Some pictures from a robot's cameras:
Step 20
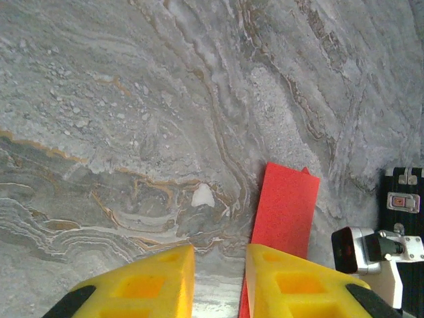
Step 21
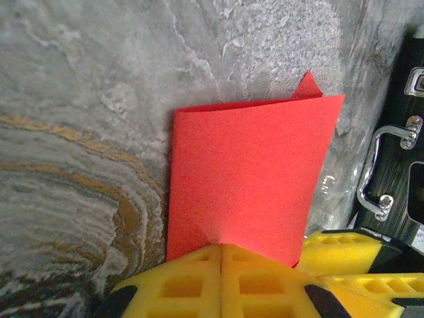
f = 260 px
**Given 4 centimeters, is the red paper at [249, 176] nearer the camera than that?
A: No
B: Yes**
A

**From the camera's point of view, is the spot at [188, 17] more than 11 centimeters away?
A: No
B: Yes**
A

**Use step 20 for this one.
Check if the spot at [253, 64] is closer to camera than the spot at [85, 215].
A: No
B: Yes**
A

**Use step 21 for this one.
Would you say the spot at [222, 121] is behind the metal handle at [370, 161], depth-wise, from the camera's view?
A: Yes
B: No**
B

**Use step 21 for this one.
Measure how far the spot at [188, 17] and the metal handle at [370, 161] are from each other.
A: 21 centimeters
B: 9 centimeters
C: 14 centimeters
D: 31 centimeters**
D

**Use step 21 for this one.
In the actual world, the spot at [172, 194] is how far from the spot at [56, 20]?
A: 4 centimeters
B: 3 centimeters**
A

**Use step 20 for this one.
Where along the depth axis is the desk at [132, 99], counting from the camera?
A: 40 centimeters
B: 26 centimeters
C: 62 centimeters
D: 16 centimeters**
D

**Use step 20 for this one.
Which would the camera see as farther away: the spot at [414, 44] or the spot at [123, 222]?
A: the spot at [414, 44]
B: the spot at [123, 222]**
A

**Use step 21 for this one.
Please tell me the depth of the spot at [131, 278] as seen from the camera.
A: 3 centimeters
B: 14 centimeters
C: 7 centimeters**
C

